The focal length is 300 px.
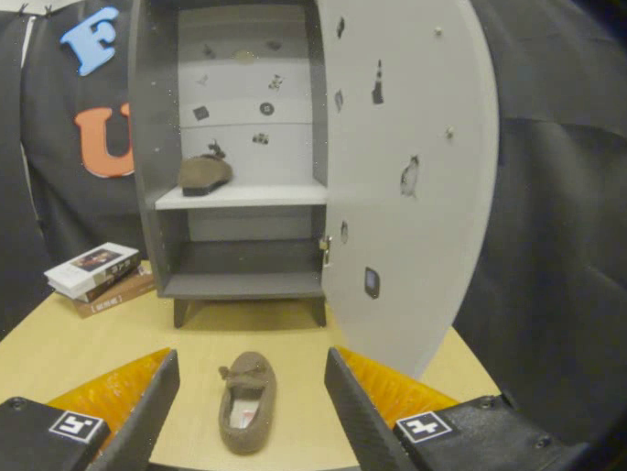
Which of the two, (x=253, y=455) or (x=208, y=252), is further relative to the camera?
(x=208, y=252)

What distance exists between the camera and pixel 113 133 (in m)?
0.774

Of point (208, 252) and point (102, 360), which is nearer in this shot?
point (102, 360)

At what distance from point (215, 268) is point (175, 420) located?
1.394 feet

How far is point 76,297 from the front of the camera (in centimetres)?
54.6

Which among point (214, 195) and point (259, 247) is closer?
point (214, 195)

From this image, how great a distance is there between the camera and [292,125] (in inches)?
28.46

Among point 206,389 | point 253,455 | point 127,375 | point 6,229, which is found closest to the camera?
point 127,375

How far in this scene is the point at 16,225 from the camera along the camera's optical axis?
0.659 meters

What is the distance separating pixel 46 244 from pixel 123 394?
1.247m

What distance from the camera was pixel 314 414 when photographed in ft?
1.388

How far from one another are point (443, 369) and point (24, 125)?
5.329 ft

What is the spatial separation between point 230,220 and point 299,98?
449 mm

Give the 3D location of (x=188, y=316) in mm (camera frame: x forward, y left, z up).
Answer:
(670, 308, -238)

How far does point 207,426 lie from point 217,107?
80.9cm

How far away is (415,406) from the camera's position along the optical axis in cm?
9.3

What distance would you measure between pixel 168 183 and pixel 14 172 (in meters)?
0.767

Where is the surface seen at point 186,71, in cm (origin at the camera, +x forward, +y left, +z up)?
(60.4, 30.2, 50.1)

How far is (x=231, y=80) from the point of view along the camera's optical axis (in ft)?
2.110

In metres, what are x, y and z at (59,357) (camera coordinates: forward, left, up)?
(0.419, 0.551, -0.329)

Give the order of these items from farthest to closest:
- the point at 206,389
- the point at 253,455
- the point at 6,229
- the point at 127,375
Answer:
the point at 6,229, the point at 206,389, the point at 253,455, the point at 127,375

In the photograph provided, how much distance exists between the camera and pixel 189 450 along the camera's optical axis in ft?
1.022

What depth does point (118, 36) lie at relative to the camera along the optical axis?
636 mm
